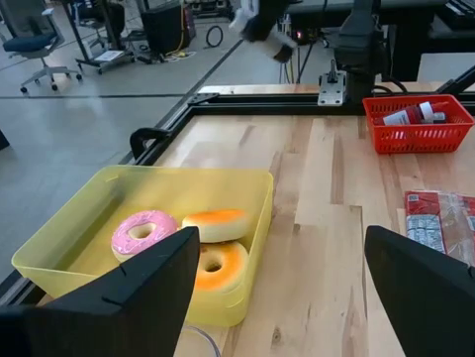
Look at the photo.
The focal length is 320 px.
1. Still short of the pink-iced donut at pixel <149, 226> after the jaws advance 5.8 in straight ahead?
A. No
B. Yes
B. Yes
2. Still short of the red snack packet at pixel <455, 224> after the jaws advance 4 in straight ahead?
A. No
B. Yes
B. Yes
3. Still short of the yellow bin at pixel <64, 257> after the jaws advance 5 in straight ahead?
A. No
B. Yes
B. Yes
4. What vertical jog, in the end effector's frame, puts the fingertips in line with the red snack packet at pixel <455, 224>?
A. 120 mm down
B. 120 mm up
A. 120 mm down
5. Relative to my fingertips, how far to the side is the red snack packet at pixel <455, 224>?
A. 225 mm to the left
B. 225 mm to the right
B. 225 mm to the right
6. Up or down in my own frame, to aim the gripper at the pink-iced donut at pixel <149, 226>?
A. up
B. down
B. down
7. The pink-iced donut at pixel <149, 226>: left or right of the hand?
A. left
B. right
A. left
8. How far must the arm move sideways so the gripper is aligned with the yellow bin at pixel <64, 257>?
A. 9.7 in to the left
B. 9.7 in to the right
A. 9.7 in to the left
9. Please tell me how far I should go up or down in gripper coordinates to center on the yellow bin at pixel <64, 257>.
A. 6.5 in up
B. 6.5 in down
B. 6.5 in down
